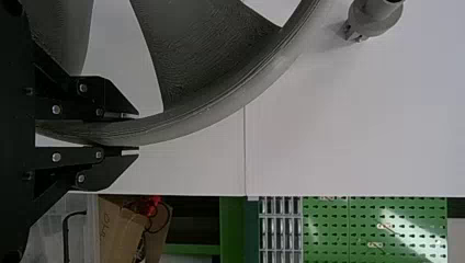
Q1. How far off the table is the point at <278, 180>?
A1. 0.0 centimeters

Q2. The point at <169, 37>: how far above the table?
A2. 29.0 centimeters

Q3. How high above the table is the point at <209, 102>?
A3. 31.2 centimeters

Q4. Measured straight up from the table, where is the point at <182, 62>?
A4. 28.9 centimeters

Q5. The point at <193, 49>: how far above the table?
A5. 29.0 centimeters

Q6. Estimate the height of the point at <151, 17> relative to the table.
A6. 29.2 centimeters

